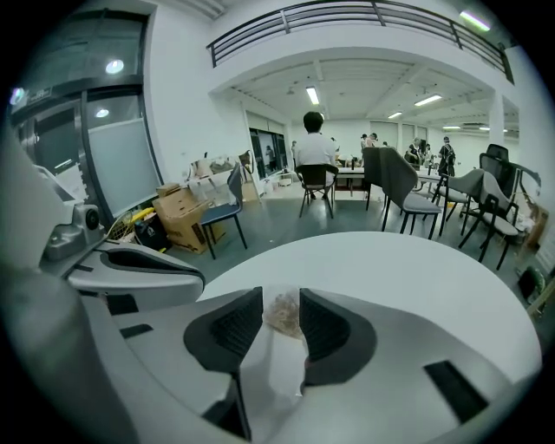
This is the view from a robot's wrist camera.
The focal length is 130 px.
- Need depth of point (172, 218) from the camera. I need it in metres. Leave out the unit.
= 1.22
- Where in the image do you see a person, and how far from the camera (in metres)?
= (314, 148), 1.24m
- Let me know the depth of point (321, 229). I need it in metres. Leave out the unit.
= 1.48
